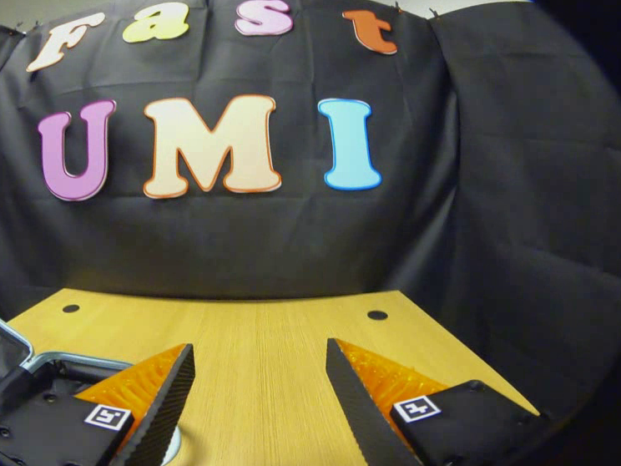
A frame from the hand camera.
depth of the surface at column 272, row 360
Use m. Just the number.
0.457
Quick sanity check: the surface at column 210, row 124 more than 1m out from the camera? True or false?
False
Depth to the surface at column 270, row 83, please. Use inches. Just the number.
25.2
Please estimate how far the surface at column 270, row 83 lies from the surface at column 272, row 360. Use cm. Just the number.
78.1
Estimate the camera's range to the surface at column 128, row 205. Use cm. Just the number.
56.6
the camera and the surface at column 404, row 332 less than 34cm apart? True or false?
False
